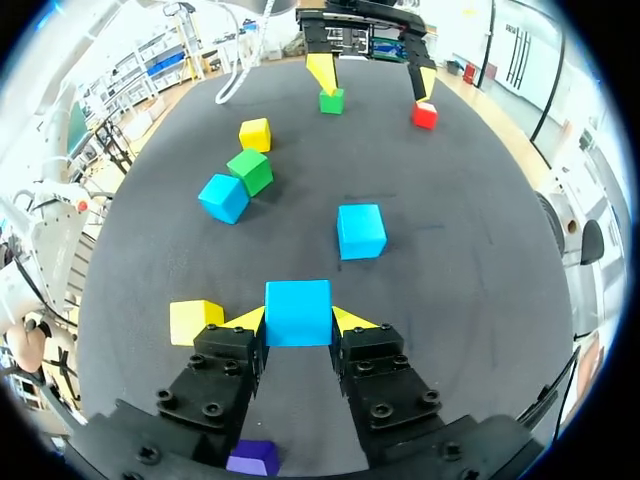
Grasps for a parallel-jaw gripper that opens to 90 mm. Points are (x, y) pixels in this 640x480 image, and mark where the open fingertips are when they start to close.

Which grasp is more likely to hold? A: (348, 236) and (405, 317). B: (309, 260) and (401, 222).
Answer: B

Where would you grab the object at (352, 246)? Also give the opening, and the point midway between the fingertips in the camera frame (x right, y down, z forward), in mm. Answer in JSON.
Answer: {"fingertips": [[324, 240], [388, 235]], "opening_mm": 52, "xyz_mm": [40, 4, 160]}

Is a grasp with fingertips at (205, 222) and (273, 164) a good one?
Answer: Yes

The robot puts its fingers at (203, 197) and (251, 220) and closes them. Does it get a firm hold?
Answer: Yes

